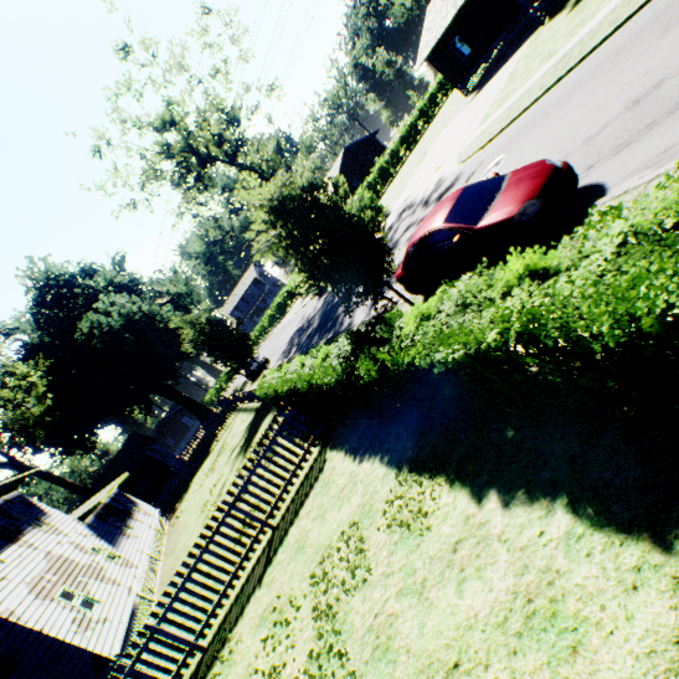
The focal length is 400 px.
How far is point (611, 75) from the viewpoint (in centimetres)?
996

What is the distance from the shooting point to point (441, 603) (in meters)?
4.50

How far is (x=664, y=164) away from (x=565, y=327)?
483 centimetres

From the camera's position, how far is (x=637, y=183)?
20.1 feet

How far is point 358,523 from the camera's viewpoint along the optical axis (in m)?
7.14

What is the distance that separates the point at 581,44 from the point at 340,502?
16.7 metres

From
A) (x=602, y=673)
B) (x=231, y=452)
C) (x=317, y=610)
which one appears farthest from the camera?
(x=231, y=452)

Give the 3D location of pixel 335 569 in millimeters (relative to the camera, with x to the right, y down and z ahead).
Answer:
(-48, 4082, 6859)

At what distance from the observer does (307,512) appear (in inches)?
370

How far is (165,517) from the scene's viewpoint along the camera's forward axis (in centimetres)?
3022

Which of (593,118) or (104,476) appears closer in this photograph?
(593,118)

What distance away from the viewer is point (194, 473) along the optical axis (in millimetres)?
35233

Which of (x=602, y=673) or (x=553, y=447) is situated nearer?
(x=602, y=673)

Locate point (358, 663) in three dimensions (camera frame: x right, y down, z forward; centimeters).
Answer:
(26, 428, 504)

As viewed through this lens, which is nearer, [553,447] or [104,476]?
[553,447]

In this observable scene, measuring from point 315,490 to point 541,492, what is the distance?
6.52 meters

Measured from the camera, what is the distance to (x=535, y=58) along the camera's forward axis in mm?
19138

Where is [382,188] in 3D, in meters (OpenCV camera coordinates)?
(5.07, -17.00, 45.60)

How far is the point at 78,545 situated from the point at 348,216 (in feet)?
62.7

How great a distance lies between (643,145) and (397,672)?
8.92 meters

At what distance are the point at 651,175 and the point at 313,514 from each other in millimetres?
8999

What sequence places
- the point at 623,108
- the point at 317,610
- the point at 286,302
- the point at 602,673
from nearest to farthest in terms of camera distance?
the point at 602,673
the point at 317,610
the point at 623,108
the point at 286,302

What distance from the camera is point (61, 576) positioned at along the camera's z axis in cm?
1503
